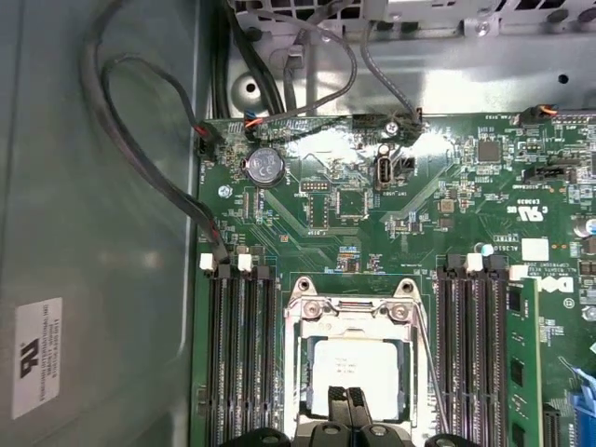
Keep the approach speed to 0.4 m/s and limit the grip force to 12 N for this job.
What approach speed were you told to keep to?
0.4 m/s
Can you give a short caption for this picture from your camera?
Gripper over a processor inside a computer chassis
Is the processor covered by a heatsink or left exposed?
The processor is exposed, with no heatsink on top of it.
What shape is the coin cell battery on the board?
It is round, like a flat disc.
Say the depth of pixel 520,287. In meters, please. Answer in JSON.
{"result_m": 0.182}
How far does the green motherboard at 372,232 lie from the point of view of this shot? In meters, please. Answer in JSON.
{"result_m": 0.203}
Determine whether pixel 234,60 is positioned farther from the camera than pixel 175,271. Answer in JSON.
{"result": true}
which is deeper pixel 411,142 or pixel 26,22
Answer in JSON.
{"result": "pixel 411,142"}
